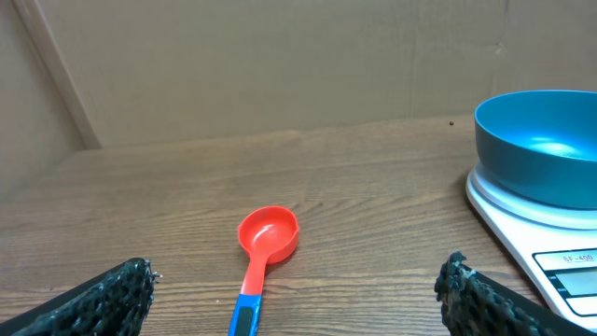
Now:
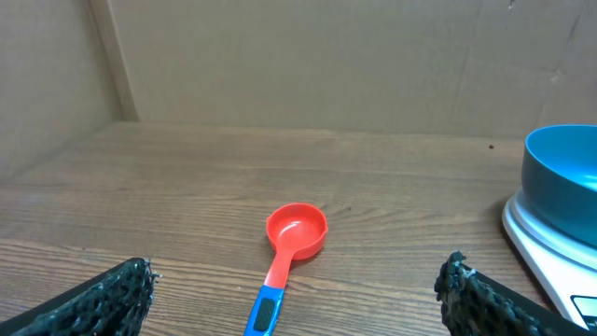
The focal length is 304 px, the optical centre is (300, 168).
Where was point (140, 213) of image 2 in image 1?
[109, 242]
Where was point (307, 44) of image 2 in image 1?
[259, 48]
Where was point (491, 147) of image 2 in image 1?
[451, 123]
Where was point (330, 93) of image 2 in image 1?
[290, 93]
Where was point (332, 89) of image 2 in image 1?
[291, 88]
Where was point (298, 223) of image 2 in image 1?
[269, 226]
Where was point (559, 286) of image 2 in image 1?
[521, 246]
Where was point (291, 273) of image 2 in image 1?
[268, 277]
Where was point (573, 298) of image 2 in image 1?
[534, 255]
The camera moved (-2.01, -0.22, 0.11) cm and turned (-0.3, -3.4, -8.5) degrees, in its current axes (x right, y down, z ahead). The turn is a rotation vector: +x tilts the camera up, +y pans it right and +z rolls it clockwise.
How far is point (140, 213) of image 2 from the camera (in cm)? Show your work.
Same point in image 1: (109, 242)
Lens distortion: small
Without the rotation = (109, 242) rotated by (0.3, 3.4, 8.5) degrees = (125, 211)
Disparity in x = 125 - 140 = -15 px
Pixels from centre = 125 - 300 = -175 px
Depth = (focal length * move right - pixels from centre * move ahead) / disparity = (304 * (-2.01) - (-175) * 0.11) / (-15) = (-611.04 - (-19.25)) / (-15) = -591.79 / (-15) = 39.5 cm
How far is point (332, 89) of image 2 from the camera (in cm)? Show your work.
Same point in image 1: (291, 88)
Lens distortion: small
Without the rotation = (291, 88) rotated by (0.3, 3.4, 8.5) degrees = (321, 87)
Disparity in x = 321 - 332 = -11 px
Pixels from centre = 321 - 300 = 21 px
Depth = (focal length * move right - pixels from centre * move ahead) / disparity = (304 * (-2.01) - 21 * 0.11) / (-11) = (-611.04 - 2.31) / (-11) = -613.35 / (-11) = 55.8 cm
